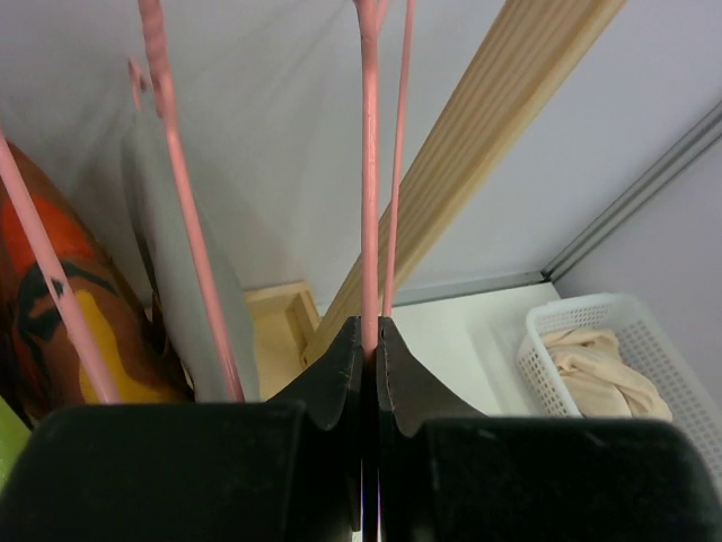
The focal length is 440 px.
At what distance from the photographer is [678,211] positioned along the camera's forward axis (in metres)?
0.687

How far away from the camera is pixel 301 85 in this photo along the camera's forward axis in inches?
14.03

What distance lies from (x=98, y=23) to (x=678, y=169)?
2.490 ft

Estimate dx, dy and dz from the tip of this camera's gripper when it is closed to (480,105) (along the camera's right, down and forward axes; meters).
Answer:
(0.061, -0.110, 0.091)

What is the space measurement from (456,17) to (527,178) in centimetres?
29.5

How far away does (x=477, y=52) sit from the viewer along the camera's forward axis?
235 millimetres

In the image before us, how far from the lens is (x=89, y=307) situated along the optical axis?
217mm

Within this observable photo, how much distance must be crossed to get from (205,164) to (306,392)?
0.355 metres

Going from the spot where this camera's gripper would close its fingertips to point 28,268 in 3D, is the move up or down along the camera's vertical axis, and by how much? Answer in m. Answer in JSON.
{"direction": "up", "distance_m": 0.021}

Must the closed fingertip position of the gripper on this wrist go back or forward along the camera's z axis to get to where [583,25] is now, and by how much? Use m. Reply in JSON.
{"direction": "forward", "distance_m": 0.035}

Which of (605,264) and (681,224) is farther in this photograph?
(605,264)

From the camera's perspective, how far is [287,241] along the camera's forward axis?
52.7 centimetres

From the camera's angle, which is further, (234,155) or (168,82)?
(234,155)

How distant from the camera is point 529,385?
27.33 inches

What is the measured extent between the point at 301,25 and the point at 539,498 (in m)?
0.349

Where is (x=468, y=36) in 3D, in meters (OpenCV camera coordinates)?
(0.086, -0.198, 0.369)

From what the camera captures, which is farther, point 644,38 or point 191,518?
point 644,38

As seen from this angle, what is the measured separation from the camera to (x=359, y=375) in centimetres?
9.4

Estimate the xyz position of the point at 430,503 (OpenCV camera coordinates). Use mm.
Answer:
(4, 16, 30)

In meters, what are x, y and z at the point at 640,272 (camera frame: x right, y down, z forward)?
(0.471, 0.002, 0.753)

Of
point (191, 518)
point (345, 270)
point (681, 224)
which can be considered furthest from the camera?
point (681, 224)

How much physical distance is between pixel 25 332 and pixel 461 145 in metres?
0.253

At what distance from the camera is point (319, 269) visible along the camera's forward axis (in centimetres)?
60.8

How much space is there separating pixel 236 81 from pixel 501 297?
60.7 cm

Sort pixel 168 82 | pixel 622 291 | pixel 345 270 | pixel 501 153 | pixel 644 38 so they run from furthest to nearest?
pixel 622 291 > pixel 345 270 > pixel 644 38 > pixel 168 82 > pixel 501 153

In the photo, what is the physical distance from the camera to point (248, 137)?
1.256 ft

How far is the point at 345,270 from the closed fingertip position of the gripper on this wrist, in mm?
487
